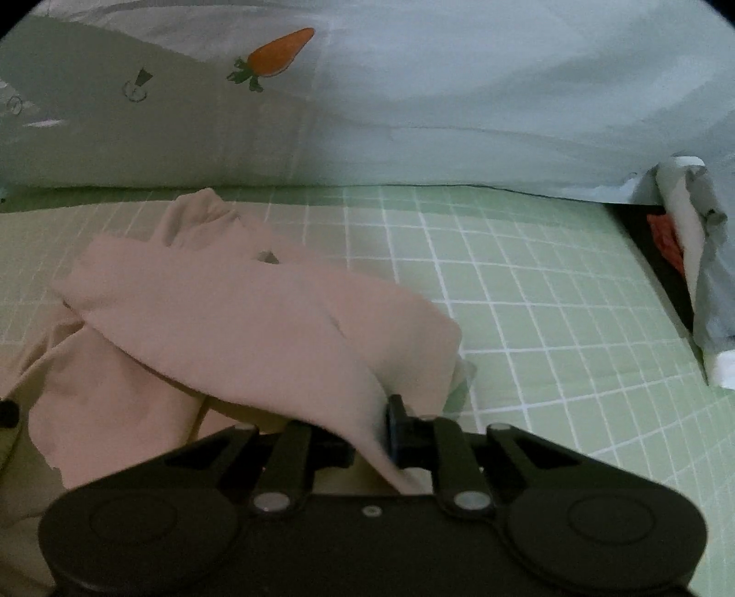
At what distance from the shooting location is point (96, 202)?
298 mm

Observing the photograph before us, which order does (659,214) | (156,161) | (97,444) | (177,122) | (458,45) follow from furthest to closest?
(659,214) > (156,161) > (177,122) > (458,45) > (97,444)

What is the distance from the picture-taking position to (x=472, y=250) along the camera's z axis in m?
0.301

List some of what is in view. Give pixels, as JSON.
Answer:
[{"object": "grey-white roll", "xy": [703, 285]}]

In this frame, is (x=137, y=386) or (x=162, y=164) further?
(x=162, y=164)

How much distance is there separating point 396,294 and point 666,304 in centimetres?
38.4

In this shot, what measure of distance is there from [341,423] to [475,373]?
5.69 inches

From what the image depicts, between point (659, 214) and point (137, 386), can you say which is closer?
point (137, 386)

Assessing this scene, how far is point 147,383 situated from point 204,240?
0.388ft

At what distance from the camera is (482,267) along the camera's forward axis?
0.288 m

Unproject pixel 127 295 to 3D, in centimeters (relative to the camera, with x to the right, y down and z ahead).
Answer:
(-15.2, -1.6, 16.8)

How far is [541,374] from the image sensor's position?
22.7 cm

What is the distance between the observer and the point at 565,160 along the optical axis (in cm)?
29.8

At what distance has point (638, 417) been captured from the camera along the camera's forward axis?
214 millimetres

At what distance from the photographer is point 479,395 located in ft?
0.694

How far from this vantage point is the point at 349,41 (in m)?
0.181

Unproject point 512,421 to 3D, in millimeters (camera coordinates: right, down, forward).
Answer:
(88, 64, 202)

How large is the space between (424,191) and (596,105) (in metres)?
0.211
